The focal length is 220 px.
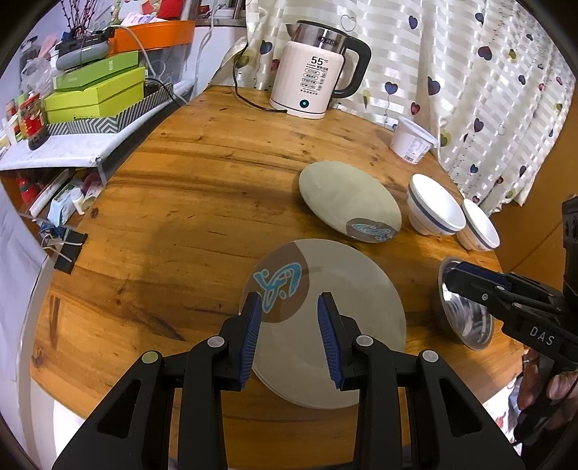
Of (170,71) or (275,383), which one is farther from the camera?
(170,71)

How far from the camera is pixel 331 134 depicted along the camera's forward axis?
437mm

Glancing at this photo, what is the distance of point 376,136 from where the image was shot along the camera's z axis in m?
0.524

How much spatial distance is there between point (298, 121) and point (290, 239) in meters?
0.333

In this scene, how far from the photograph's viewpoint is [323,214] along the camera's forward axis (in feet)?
0.807

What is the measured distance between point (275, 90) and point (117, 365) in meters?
0.574

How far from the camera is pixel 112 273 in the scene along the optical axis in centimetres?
16.1

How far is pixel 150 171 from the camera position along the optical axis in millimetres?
247

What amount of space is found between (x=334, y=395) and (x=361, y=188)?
0.890 ft

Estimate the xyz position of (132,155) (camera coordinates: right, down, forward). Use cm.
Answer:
(-23.5, -13.2, 25.8)

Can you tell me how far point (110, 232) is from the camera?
18.3 cm

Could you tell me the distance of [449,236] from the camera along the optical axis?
0.332 metres

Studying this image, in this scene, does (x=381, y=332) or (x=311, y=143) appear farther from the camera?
(x=311, y=143)

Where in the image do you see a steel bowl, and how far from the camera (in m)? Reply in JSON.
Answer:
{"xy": [466, 311], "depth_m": 0.229}

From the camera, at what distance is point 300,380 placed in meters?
0.142

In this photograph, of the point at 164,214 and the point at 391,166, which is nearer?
the point at 164,214

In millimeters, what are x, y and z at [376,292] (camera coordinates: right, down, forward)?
(86, 48, 198)

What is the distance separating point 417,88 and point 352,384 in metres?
0.844
